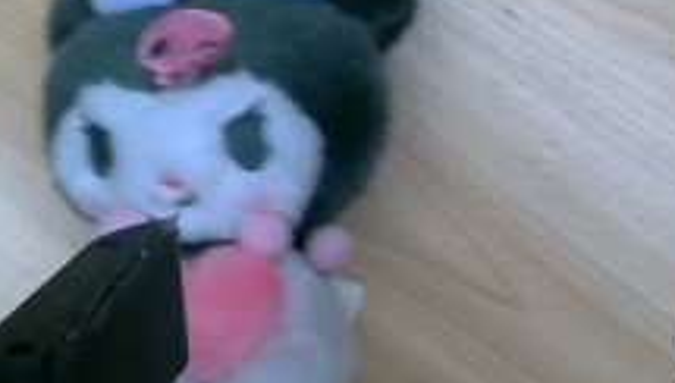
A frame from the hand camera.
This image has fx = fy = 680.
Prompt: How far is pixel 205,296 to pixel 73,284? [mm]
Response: Estimated: 50 millimeters.

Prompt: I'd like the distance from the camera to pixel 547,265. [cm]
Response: About 17.8 centimeters from the camera.

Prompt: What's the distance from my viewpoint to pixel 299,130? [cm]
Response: Close to 13.0 centimeters.

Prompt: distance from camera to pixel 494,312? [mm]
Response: It's 177 millimeters away.

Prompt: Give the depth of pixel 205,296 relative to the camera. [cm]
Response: Around 12.6 centimeters.

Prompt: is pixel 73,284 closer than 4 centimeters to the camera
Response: Nope

